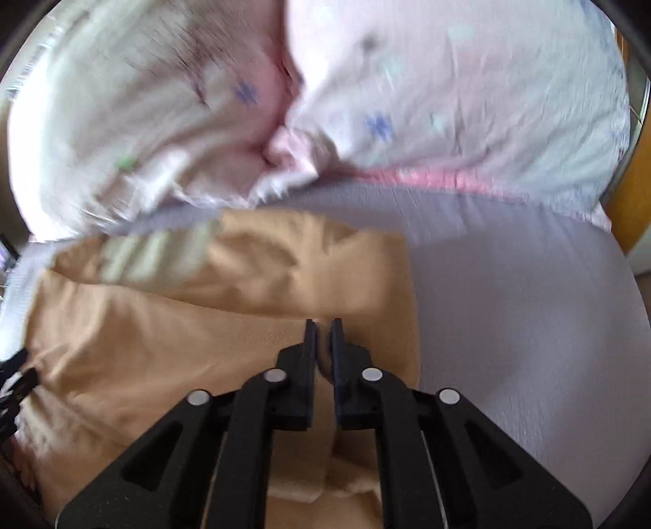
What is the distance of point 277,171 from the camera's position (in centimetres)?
22.3

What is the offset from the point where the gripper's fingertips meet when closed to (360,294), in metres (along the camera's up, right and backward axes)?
(0.021, 0.019, -0.007)

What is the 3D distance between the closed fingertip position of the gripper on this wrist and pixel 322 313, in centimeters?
1.5

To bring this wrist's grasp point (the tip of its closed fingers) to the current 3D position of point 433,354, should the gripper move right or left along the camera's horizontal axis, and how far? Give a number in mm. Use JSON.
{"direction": "right", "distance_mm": 67}

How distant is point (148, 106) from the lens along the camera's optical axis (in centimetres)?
14.4

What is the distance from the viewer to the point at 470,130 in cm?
15.7

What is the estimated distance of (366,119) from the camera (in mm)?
172

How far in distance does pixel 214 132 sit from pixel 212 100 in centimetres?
3.0

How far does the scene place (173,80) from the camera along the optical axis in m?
0.139

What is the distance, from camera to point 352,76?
0.144m

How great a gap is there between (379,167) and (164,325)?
220 mm

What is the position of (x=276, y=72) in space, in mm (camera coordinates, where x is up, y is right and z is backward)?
(184, -45, -183)

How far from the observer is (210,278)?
0.568 feet

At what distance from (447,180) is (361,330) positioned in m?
0.188

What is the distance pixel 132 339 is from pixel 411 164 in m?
0.273

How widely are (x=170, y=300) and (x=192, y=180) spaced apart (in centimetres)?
11.0

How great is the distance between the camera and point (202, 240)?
20.2 cm

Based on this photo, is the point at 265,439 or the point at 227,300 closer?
the point at 265,439

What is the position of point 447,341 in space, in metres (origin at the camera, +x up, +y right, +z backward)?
(-0.048, 0.079, -0.142)

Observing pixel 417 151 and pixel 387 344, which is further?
pixel 417 151

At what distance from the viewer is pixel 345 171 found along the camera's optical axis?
22.7 centimetres

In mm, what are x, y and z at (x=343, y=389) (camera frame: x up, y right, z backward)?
(-38, 6, -72)

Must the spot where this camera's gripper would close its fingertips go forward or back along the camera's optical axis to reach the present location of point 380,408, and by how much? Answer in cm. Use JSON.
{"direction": "back", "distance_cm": 6.7}

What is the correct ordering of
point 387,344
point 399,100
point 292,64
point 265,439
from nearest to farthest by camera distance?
point 265,439 < point 387,344 < point 399,100 < point 292,64

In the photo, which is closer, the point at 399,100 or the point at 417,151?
the point at 399,100

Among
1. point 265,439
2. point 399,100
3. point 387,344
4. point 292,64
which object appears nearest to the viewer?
point 265,439

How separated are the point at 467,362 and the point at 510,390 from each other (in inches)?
1.58
